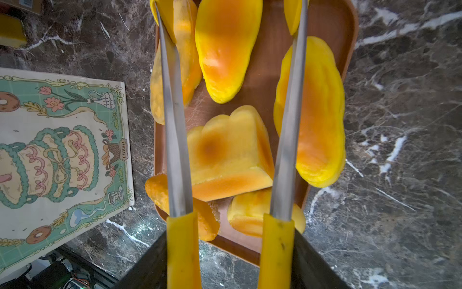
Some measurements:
> How far does the brown tray seen at (332, 17) sit to either side of the jaws in centimeters?
right by 9.6 centimetres
> Estimate the camera's range to the brown tray seen at (332, 17). In centimeters, please.
15.3 centimetres
> Tell me the up/down offset of the brown tray seen at (332, 17) relative to the end effector's line of sight in the wrist image. In centimeters, please.
up by 11.9 centimetres
